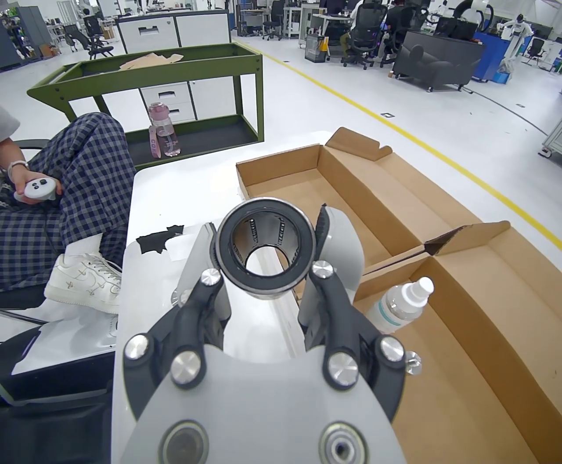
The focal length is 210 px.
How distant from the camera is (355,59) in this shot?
148.56 inches

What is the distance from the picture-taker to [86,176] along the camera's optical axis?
1.618 feet

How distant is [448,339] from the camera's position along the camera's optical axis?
0.28 metres

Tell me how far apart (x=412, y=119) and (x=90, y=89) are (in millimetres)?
2709

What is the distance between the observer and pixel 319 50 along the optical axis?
376.7 centimetres

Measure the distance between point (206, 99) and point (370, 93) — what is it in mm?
2211

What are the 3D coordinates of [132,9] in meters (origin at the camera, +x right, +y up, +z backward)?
(-3.073, 4.736, -4.183)

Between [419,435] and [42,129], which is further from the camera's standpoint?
[42,129]

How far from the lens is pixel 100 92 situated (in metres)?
0.61

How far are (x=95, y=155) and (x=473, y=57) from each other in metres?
4.59

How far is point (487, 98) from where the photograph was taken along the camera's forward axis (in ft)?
9.47

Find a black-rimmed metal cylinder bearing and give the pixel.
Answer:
[266, 248]

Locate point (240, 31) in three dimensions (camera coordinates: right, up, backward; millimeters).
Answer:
(-769, 4776, -4955)

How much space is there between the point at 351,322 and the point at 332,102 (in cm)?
289.9

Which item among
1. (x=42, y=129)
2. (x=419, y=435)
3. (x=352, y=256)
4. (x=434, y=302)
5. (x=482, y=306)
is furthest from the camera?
(x=42, y=129)

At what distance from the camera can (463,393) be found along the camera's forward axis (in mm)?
238

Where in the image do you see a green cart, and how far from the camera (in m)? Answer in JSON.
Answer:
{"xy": [175, 71], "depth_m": 0.648}

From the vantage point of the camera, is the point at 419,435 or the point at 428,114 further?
the point at 428,114

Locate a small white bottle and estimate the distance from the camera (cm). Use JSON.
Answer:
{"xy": [400, 303], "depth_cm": 21.4}

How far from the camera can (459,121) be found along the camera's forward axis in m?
2.21
